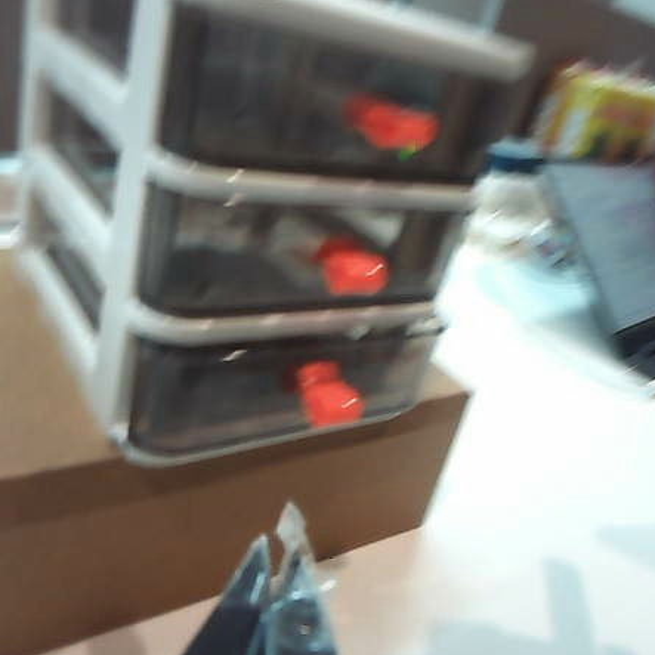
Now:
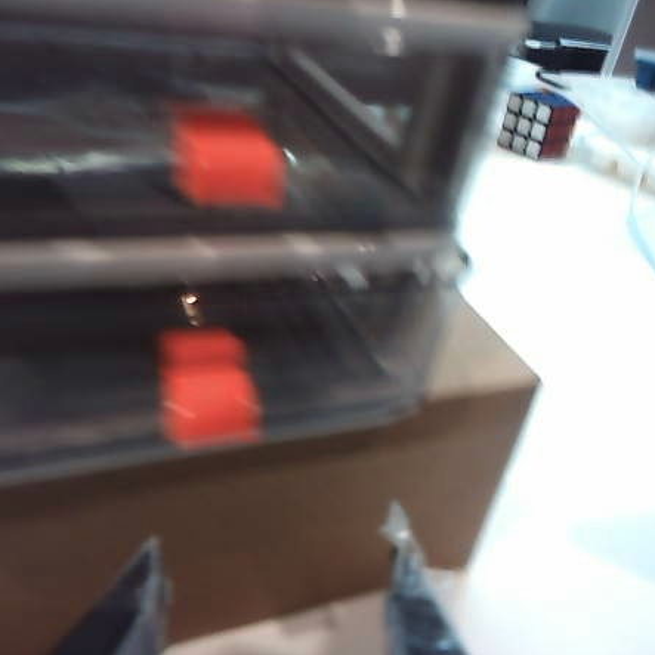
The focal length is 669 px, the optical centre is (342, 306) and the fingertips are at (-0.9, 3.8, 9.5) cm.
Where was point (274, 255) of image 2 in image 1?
[352, 318]
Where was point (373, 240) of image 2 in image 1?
[396, 309]
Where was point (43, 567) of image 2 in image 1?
[198, 520]
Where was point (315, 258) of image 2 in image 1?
[370, 319]
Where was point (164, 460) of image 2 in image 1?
[287, 441]
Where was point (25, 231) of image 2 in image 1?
[243, 309]
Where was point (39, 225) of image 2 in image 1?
[250, 305]
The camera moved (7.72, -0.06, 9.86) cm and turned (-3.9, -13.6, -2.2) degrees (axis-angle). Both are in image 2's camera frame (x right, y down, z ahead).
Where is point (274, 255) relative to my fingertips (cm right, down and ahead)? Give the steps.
In image 1: (352, 318)
Lens distortion: small
Corrected for the turn = (352, 318) rotated by (3.9, 13.6, 2.2) degrees = (515, 275)
Parallax in x = 515 - 274 = 241 px
Pixels from centre = 515 - 342 = 173 px
Depth = (focal length * move right - pixels from centre * move ahead) / parallax = (669 * 7.72 - 173 * 9.86) / 241 = (5164.68 - 1705.78) / 241 = 3458.9 / 241 = 14.4 cm
Right of the camera = (x - centre x) * depth / focal length = (274 - 342) * 14.4 / 669 = -1.5 cm
Down from the camera = (y - centre y) * depth / focal length = (255 - 306) * 14.4 / 669 = -1.1 cm
From the fingertips = (right, down, depth) - fingertips = (-1.5, -1.1, 14.4) - (-0.9, 3.8, 9.5) = (-0.6, -4.9, 4.9) cm
Between the fingers? no
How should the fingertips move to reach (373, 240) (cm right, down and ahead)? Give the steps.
In image 1: (396, 309)
Lens distortion: small
Corrected for the turn = (396, 309) rotated by (3.9, 13.6, 2.2) degrees = (563, 268)
Parallax in x = 563 - 373 = 190 px
Pixels from centre = 563 - 342 = 221 px
Depth = (focal length * move right - pixels from centre * move ahead) / parallax = (669 * 7.72 - 221 * 9.86) / 190 = (5164.68 - 2179.06) / 190 = 2985.62 / 190 = 15.7 cm
Right of the camera = (x - centre x) * depth / focal length = (373 - 342) * 15.7 / 669 = 0.7 cm
Down from the camera = (y - centre y) * depth / focal length = (240 - 306) * 15.7 / 669 = -1.5 cm
From the fingertips = (right, down, depth) - fingertips = (0.7, -1.5, 15.7) - (-0.9, 3.8, 9.5) = (1.6, -5.3, 6.2) cm
Between the fingers? no
